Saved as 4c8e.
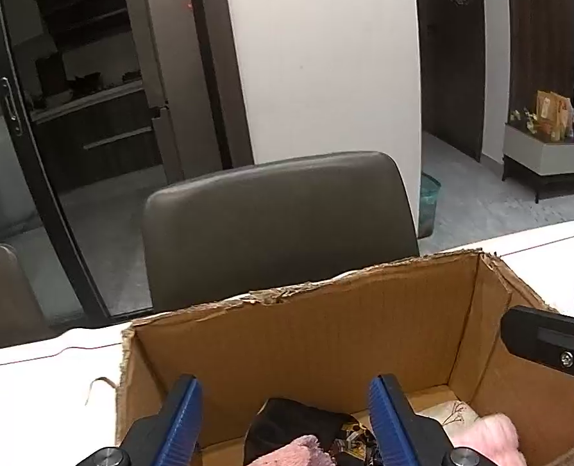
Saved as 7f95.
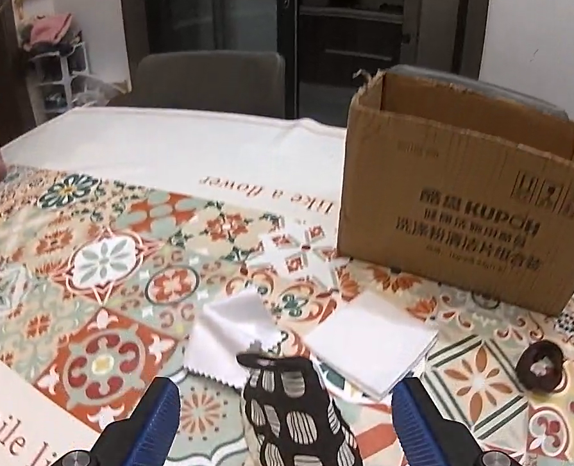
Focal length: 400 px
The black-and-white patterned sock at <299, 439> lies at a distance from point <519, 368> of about 19 cm.
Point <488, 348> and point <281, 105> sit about 59 cm from each other.
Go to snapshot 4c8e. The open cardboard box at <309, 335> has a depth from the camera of 24 cm.
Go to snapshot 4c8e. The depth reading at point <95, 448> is 30 cm.
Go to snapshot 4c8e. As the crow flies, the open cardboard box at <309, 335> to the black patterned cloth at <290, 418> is 7 cm.
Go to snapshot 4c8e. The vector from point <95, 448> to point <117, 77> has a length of 330 cm.
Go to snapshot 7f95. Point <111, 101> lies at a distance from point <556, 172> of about 190 cm.
